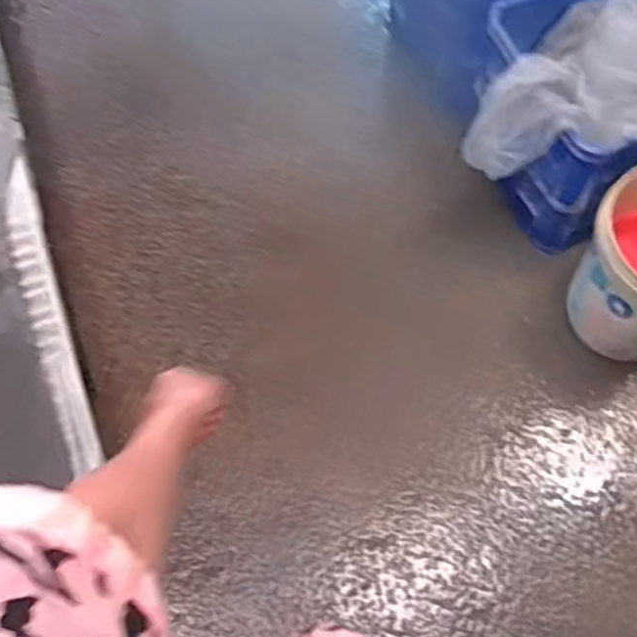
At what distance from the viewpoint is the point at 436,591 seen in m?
1.29

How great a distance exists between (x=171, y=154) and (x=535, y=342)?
0.97 meters

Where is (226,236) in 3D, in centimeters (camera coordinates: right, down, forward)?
(-20.2, -18.3, 169.7)

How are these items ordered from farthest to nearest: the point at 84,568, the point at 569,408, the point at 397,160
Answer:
the point at 397,160, the point at 569,408, the point at 84,568

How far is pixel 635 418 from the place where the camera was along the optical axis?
141.7 cm

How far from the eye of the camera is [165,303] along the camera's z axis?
1.61 metres

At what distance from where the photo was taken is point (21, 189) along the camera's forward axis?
1578 millimetres

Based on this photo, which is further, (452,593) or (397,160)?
(397,160)

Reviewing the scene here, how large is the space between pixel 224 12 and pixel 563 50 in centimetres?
96.8

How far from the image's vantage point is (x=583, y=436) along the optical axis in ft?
4.62

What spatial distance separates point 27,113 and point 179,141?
0.33 m

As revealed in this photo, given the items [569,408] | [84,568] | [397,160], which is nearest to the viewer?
[84,568]

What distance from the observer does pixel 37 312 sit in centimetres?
146.3

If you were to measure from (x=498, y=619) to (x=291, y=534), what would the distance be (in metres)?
0.43

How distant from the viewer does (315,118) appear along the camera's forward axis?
6.092 feet

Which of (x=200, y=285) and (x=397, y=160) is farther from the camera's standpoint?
(x=397, y=160)

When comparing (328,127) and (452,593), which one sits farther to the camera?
(328,127)

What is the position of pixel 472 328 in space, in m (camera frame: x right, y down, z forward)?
(0.361, 0.026, 1.600)

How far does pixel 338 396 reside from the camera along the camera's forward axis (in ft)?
4.98

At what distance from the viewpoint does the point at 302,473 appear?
4.683 feet

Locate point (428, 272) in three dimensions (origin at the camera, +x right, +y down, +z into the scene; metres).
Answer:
(0.269, -0.106, 1.681)

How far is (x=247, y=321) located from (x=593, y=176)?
0.80 metres

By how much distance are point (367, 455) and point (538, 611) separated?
18.00 inches
